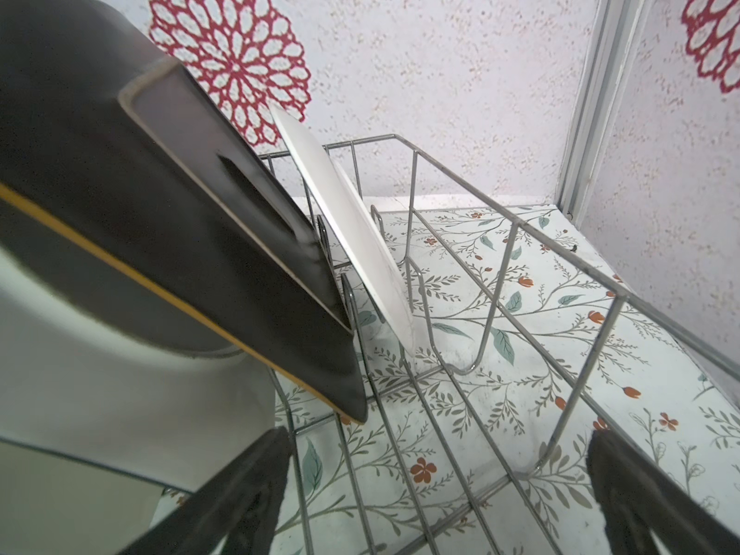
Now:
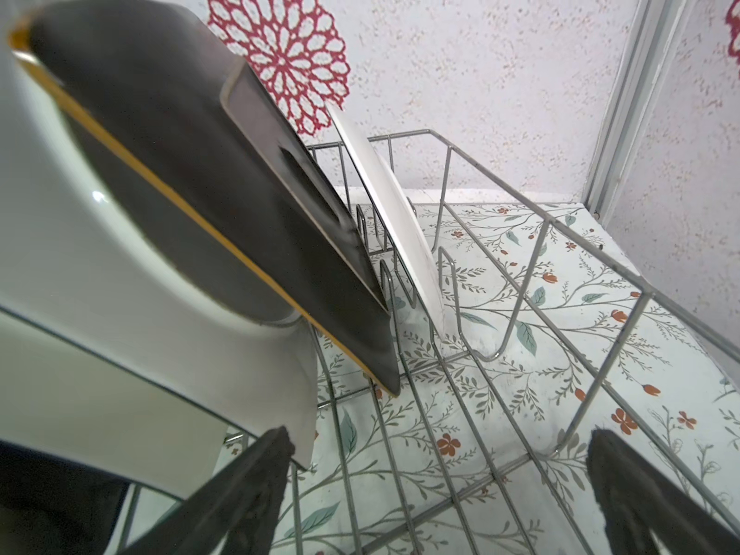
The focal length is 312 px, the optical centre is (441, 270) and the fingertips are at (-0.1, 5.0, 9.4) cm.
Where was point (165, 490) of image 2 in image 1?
out of view
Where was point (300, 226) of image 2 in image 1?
[232, 241]
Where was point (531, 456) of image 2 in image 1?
[511, 477]
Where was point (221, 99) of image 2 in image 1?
[121, 100]
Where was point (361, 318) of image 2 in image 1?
[316, 339]
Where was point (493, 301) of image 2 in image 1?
[469, 309]
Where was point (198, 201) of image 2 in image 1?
[74, 215]
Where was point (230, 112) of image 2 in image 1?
[135, 115]
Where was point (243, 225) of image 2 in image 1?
[146, 242]
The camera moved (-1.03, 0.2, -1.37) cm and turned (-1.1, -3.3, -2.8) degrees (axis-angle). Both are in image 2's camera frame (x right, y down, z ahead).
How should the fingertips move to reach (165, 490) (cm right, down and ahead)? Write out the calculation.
Match in image 1: out of view, so can't triangulate
Depth ≈ 14.0 cm
Right of the camera ≈ -12.5 cm
Down from the camera ≈ 9.3 cm
From the fingertips = (right, down, depth) - fingertips = (-12.5, 9.3, 14.0) - (-0.1, 5.0, 9.4) = (-12.4, 4.3, 4.6) cm
Between the fingers? no
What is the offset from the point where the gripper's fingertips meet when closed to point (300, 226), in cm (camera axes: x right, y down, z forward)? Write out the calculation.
Match in image 1: (232, 241)
Lens distortion: small
Corrected for the turn = (232, 241) rotated by (1.1, 3.3, 2.8) degrees = (258, 227)
Shift in x = 258 - 300 = -42 px
Pixels from centre = 258 - 441 = -183 px
Depth = (focal length × move right - pixels from centre × move ahead) / shift = (312 × (-1.03) - (-183) × (-1.37)) / (-42) = (-321.36 - 250.71) / (-42) = -572.07 / (-42) = 13.6 cm
Right of the camera = (x - centre x) × depth / focal length = (300 - 441) × 13.6 / 312 = -6.1 cm
Down from the camera = (y - centre y) × depth / focal length = (226 - 270) × 13.6 / 312 = -1.9 cm
From the fingertips = (right, down, depth) - fingertips = (-6.1, -1.9, 13.6) - (-0.1, 5.0, 9.4) = (-6.0, -6.9, 4.2) cm
Between the fingers? no
